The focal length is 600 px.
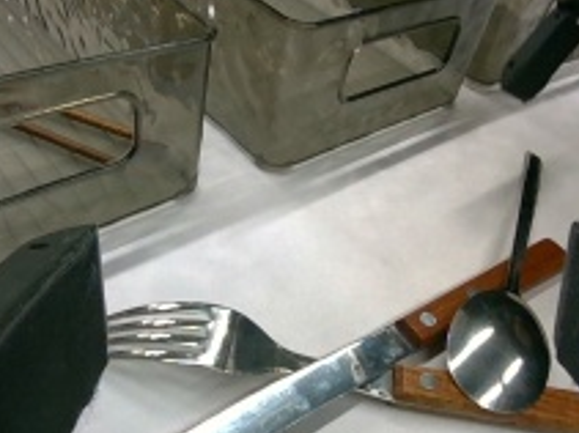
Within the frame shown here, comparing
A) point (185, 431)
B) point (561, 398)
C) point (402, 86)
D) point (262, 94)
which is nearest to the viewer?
point (185, 431)

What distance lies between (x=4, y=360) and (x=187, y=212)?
0.624 ft

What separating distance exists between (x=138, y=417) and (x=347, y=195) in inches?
5.58

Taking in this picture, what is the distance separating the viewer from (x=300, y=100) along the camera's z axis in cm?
26.2

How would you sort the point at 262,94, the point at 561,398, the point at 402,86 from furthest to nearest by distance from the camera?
the point at 402,86, the point at 262,94, the point at 561,398

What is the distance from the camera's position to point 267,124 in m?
0.268

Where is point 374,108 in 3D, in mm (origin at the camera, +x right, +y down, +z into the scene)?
(43, -55, 305)

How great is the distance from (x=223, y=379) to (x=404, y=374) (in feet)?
0.199

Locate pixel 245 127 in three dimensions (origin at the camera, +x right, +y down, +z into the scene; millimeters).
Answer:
(-21, -42, 283)

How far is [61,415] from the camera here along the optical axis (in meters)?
0.081

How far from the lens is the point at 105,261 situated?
22.8 cm

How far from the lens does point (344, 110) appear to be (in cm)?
28.8

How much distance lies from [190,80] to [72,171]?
0.077 m

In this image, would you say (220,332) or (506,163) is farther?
(506,163)

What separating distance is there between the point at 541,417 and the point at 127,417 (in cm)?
13.4

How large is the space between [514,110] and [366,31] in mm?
156

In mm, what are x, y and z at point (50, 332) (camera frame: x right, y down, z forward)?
(-31, 15, 78)

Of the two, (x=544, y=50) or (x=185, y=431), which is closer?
(x=185, y=431)

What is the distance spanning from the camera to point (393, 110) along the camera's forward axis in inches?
12.55

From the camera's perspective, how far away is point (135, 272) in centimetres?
22.6

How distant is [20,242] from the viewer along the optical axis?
21.3 centimetres

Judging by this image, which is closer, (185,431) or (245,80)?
(185,431)

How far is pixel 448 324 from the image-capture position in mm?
218
